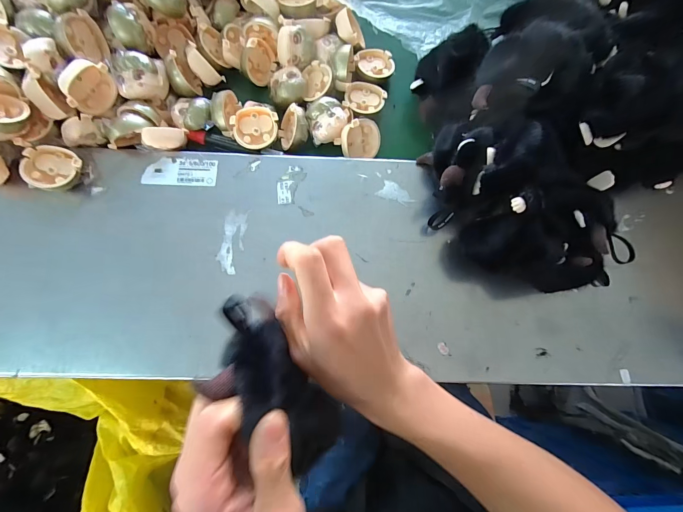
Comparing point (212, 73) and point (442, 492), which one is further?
point (212, 73)

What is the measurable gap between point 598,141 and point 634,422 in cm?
73.9

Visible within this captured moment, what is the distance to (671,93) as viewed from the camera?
303 mm

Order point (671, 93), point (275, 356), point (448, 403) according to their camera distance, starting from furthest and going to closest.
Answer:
point (671, 93)
point (448, 403)
point (275, 356)

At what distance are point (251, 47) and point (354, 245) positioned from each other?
0.260m

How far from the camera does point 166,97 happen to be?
378mm

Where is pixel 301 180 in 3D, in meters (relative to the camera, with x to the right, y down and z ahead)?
(-0.044, -0.084, 0.358)

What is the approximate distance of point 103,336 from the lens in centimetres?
31.5

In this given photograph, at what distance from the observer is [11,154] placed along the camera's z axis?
0.333 metres

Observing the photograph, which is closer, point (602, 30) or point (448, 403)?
point (448, 403)

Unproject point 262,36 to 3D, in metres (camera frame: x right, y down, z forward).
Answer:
(-0.096, -0.267, 0.391)

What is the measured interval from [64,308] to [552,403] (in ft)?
3.919

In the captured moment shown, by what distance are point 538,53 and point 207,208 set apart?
365 mm

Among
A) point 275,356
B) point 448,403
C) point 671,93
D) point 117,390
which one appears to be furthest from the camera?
point 117,390

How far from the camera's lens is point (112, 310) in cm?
32.0

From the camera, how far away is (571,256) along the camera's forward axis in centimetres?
30.2

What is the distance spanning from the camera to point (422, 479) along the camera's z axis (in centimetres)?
36.0

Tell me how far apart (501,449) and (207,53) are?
1.658ft

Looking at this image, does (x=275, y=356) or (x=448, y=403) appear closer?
(x=275, y=356)

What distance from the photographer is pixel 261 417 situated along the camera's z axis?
0.186 metres

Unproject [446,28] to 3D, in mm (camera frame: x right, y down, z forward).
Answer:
(143, -309, 437)

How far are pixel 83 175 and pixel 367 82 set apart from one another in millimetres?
340

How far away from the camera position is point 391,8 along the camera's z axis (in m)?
0.432
